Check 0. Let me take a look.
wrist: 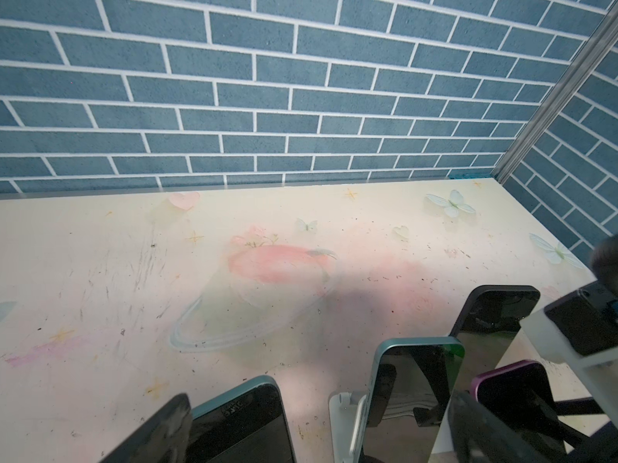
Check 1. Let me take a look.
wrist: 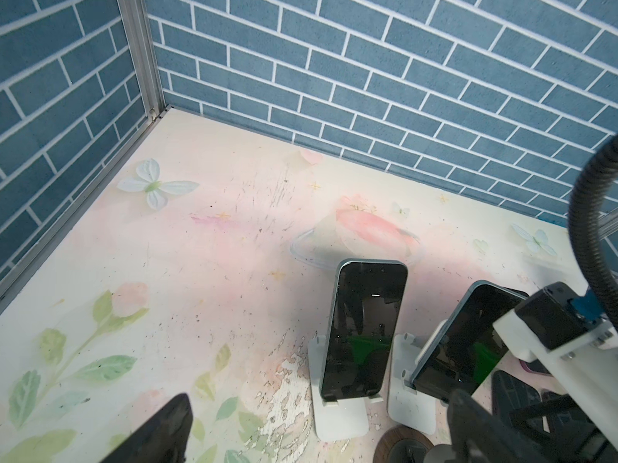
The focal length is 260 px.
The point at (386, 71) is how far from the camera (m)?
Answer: 0.538 m.
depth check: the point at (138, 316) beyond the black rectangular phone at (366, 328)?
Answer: Yes.
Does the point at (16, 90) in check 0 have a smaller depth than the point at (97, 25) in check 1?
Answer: Yes.
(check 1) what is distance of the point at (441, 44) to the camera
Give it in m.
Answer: 0.495 m.
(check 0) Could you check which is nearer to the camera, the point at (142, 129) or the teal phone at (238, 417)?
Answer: The teal phone at (238, 417).
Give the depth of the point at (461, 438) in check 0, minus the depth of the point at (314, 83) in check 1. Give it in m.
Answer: -0.496 m.
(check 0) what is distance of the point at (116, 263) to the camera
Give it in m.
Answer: 0.394 m.
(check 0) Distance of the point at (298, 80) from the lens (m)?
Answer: 0.467 m.
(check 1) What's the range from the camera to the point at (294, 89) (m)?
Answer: 0.587 m.
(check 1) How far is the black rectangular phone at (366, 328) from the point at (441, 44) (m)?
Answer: 0.511 m.
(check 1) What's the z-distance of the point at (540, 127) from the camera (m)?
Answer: 0.570 m.
